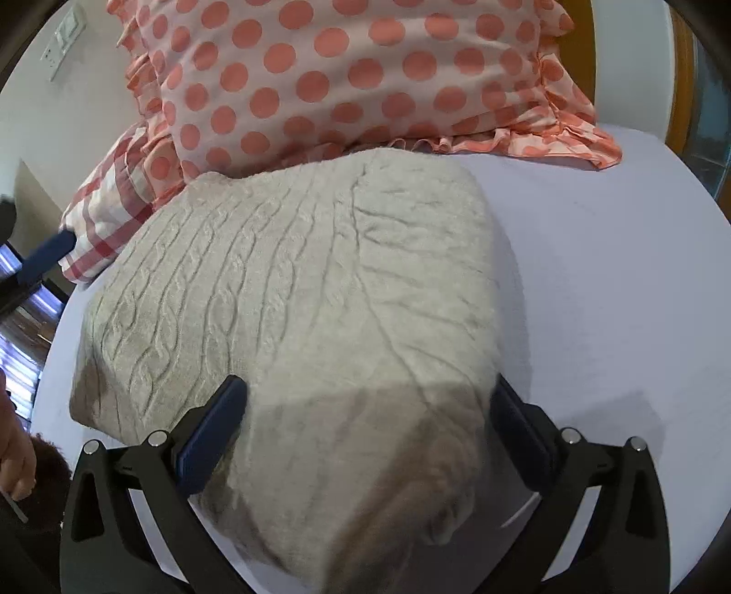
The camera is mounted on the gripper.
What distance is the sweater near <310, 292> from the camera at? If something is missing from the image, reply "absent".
Measured from the camera, the sweater near <310, 292> is 11.4 cm away.

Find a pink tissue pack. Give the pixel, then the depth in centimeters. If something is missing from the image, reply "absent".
absent

